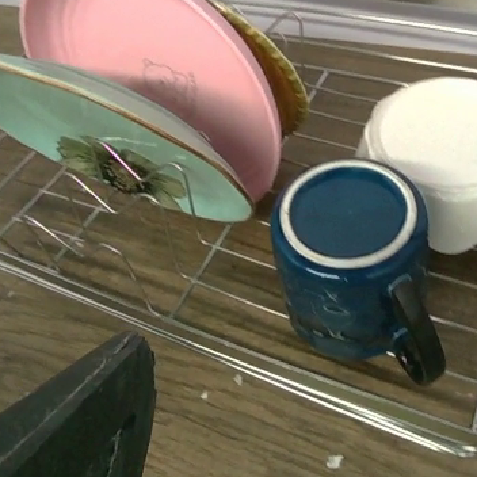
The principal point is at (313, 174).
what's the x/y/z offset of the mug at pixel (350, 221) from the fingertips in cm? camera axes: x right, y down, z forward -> 1.7, -1.0, 17.6
